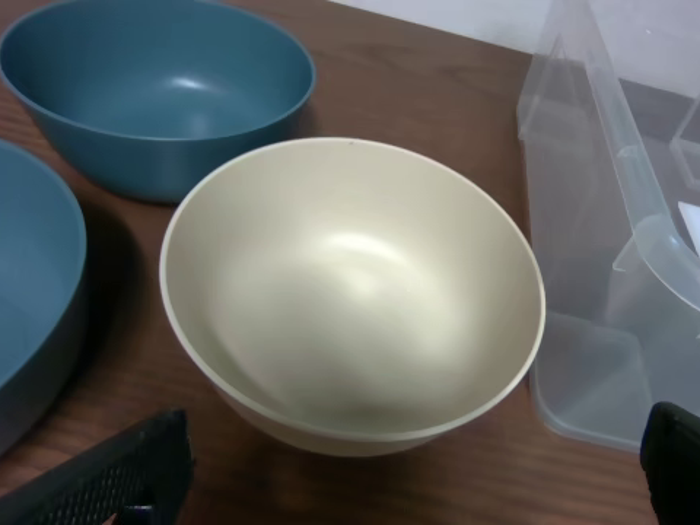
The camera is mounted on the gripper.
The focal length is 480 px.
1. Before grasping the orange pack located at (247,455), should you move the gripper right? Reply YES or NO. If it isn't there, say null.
null
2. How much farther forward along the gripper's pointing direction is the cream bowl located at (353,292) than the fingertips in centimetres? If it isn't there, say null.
16.9 centimeters
